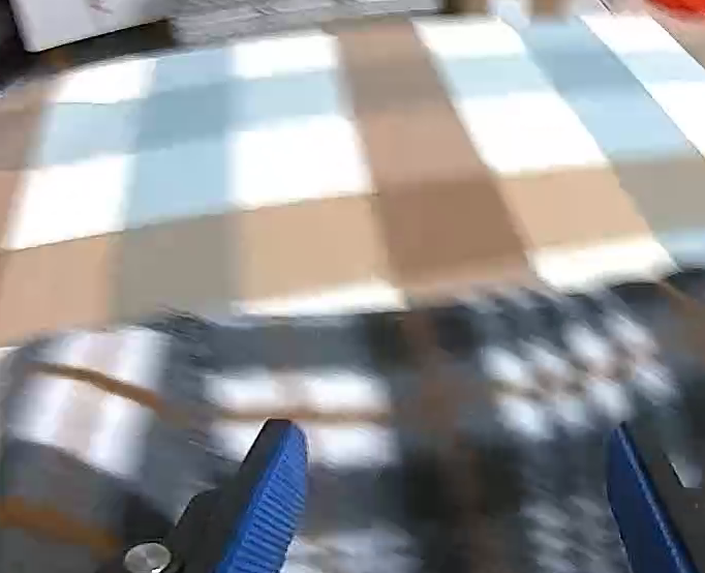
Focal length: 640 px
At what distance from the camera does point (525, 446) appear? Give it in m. 0.184 meters
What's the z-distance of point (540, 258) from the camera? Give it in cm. 28.7 centimeters
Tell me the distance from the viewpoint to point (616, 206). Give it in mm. 311 millimeters
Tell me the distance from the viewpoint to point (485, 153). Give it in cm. 34.5 centimeters
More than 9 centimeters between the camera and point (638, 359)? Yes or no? Yes
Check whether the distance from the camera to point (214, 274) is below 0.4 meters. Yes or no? Yes
